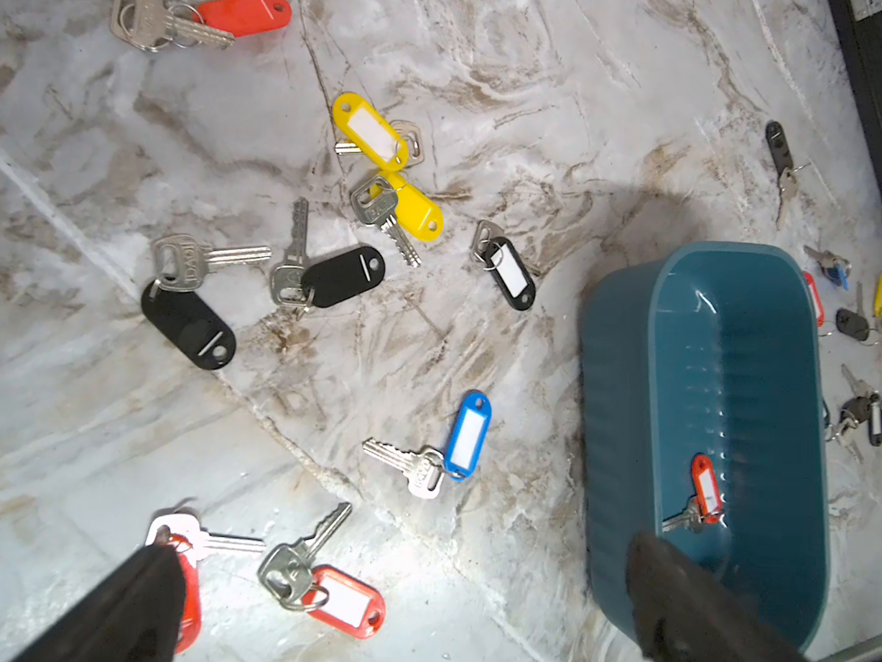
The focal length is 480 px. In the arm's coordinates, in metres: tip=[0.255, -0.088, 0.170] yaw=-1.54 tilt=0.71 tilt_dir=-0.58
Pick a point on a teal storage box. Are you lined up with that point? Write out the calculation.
Teal storage box: at (614, 412)
Spot straight below the gripper: (263, 430)
Gap right in the picture ≈ 0.198 m
Gap up in the picture ≈ 0.001 m
Picture right, in the arm's axes = (cos(yaw), sin(yaw)) = (cos(-1.54), sin(-1.54)) = (0.031, -1.000)
Picture up, in the arm's axes = (-sin(yaw), cos(yaw)) = (1.000, 0.031)
Move = gap right × picture right + gap up × picture up = 0.198 × (0.031, -1.000) + 0.001 × (1.000, 0.031) = (0.007, -0.198) m
New position = tip + move = (0.255, -0.088) + (0.007, -0.198) = (0.262, -0.286) m
Distance to move = √(0.007² + (-0.198)²) = 0.198 m
Lined up (within 0.02 m)? 0.198 ≥ 0.02, so no
